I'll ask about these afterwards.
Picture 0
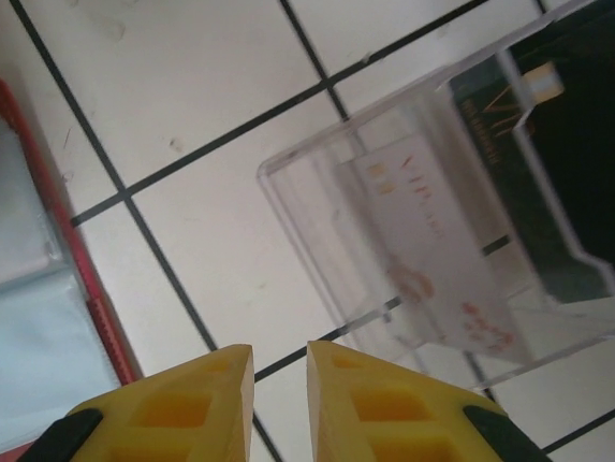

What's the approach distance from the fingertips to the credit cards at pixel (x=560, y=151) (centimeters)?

6 centimeters

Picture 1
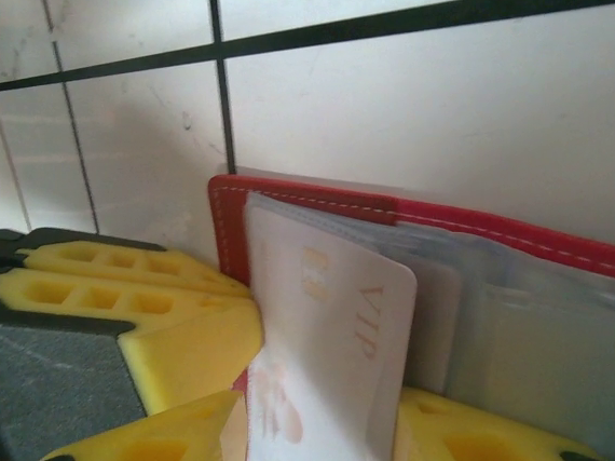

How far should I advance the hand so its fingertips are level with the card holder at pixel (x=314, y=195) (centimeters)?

3 centimeters

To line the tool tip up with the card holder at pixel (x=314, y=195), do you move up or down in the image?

up

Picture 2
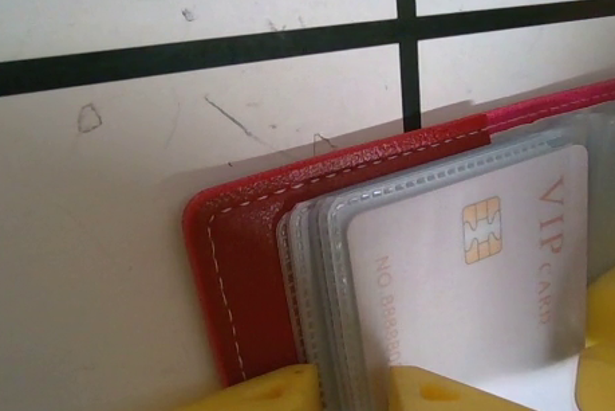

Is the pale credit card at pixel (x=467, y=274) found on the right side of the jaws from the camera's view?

yes

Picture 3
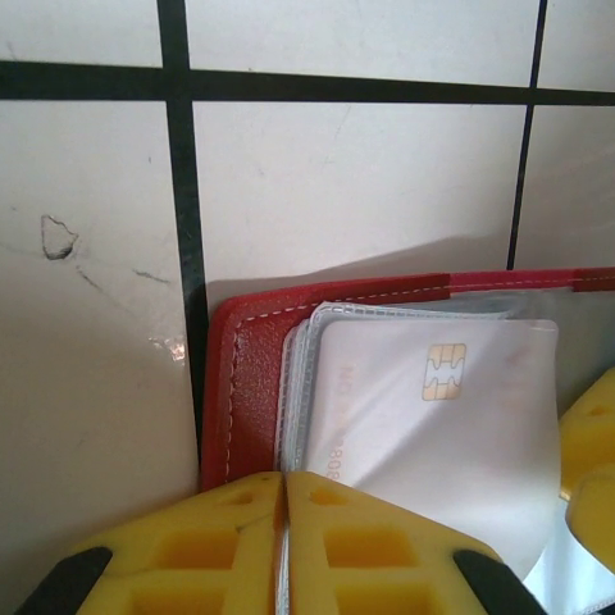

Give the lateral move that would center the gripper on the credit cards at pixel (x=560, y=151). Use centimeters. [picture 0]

right: 9 centimeters

